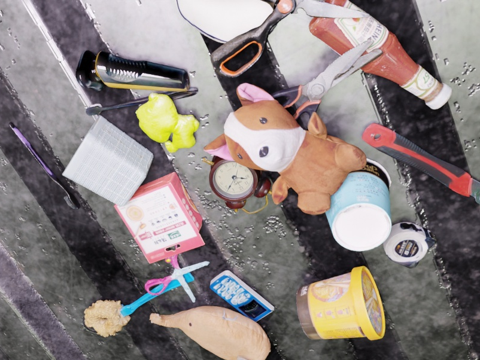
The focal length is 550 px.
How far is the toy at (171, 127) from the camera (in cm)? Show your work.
Edges: (141, 104), (193, 145)
Real size parallel to the image plane ~ 10.3 cm
Apparent size = sqrt((193 - 141)**2 + (145 - 104)**2) = 66 px
Distance = focal length * real size / apparent size = 550 * 10.3 / 66 = 85.8 cm
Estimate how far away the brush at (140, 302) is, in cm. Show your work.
Edges: (85, 315), (194, 279)
Real size parallel to the image plane ~ 22.1 cm
Apparent size = sqrt((194 - 85)**2 + (315 - 279)**2) = 115 px
Distance = focal length * real size / apparent size = 550 * 22.1 / 115 = 105.7 cm
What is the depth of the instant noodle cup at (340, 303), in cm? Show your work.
Edges: (296, 304), (383, 304)
Real size parallel to the image plane ~ 14.4 cm
Apparent size = 383 - 296 = 87 px
Distance = focal length * real size / apparent size = 550 * 14.4 / 87 = 91.0 cm
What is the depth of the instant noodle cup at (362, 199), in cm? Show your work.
Edges: (366, 159), (366, 251)
Real size parallel to the image plane ~ 13.5 cm
Apparent size = 251 - 159 = 92 px
Distance = focal length * real size / apparent size = 550 * 13.5 / 92 = 80.7 cm
